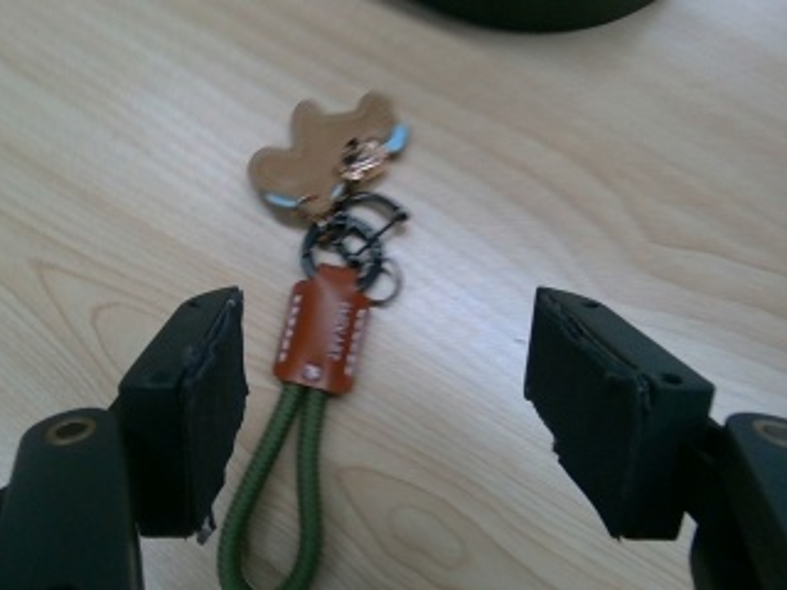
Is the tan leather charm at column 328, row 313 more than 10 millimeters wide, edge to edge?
Yes
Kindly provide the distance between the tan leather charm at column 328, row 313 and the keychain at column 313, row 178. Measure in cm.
4.9 centimeters
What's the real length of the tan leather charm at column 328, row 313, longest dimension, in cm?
3.9 centimeters
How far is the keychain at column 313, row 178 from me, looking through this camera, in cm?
18.4 centimeters
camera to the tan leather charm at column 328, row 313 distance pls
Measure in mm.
167 millimeters
